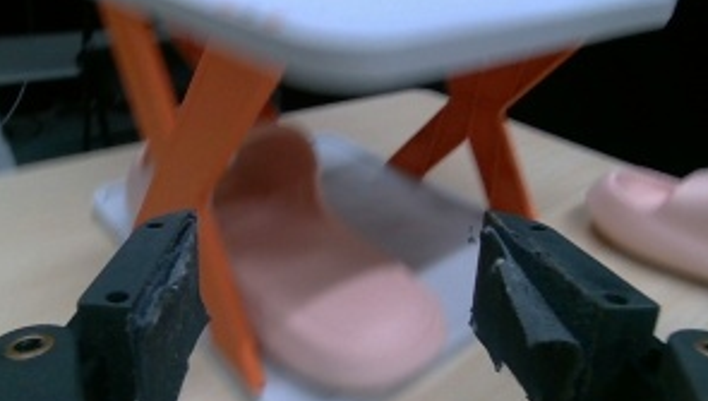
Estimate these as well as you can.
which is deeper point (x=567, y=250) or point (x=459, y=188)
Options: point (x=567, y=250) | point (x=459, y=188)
point (x=459, y=188)

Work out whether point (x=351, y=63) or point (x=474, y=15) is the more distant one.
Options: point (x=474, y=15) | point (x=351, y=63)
point (x=474, y=15)

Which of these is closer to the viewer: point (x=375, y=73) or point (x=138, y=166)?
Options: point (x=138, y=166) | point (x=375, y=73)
point (x=375, y=73)

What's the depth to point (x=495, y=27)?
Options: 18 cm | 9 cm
18 cm

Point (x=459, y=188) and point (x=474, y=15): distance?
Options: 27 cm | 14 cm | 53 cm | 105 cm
27 cm

